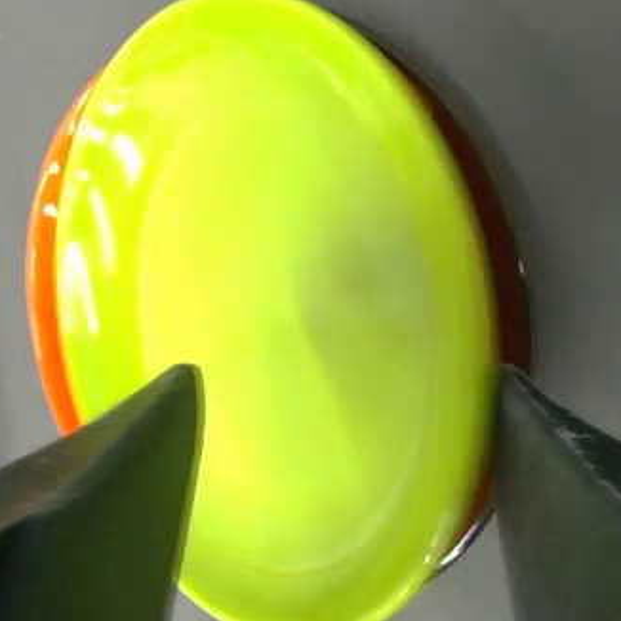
Which way — right or left — should the gripper move to line up with the lime-green round plate at 288,252?
left
Does forward motion of 5 centimetres put the gripper's fingertips on the near side of the point level with the lime-green round plate at 288,252?
no
